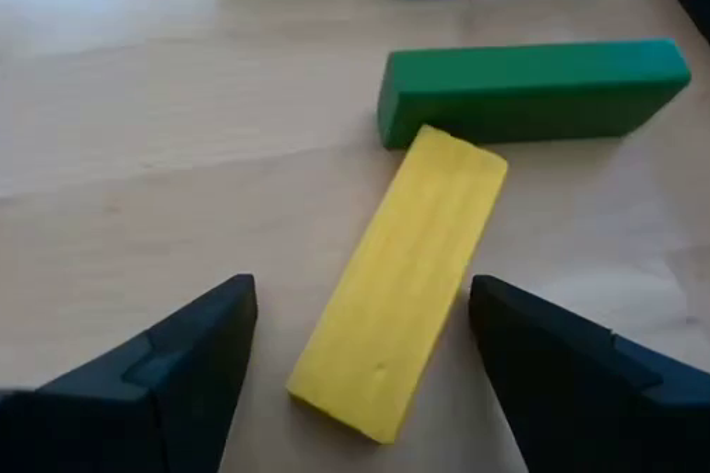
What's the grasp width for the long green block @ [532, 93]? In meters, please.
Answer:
0.027 m
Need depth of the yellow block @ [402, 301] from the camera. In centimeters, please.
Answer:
10.2 cm
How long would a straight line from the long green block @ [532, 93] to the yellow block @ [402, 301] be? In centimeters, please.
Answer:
6.2 cm
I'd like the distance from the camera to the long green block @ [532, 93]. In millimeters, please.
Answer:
114 mm
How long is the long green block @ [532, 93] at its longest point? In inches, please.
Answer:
3.2 in
